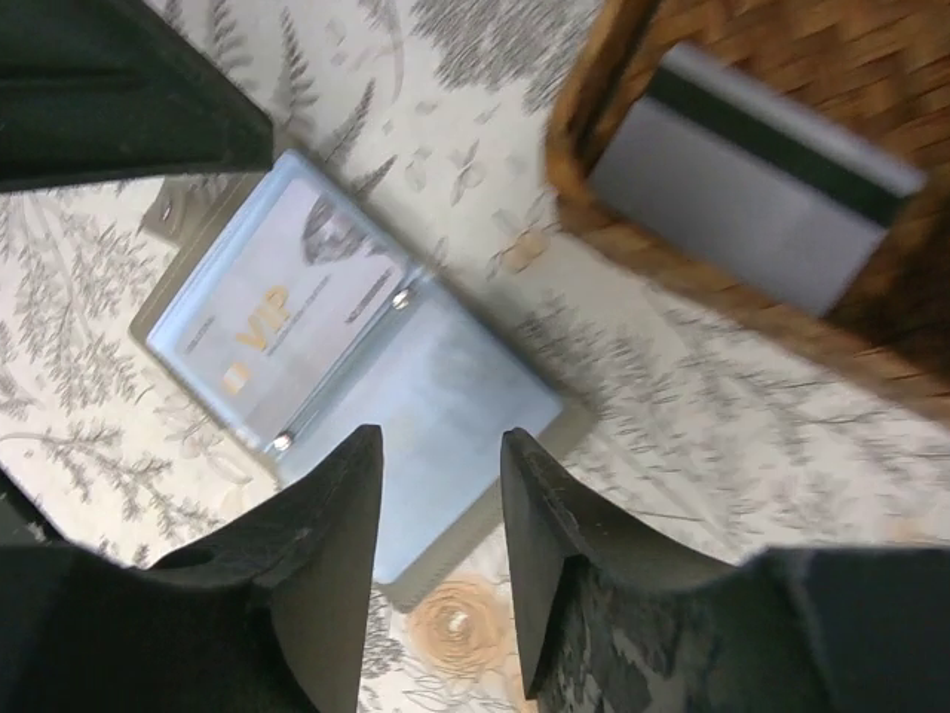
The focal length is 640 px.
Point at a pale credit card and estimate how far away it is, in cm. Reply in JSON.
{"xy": [278, 303], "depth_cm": 24.2}
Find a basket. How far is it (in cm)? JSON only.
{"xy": [934, 75], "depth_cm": 18.7}
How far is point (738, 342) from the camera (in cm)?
21.0
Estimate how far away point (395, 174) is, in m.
0.230
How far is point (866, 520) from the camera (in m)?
0.207
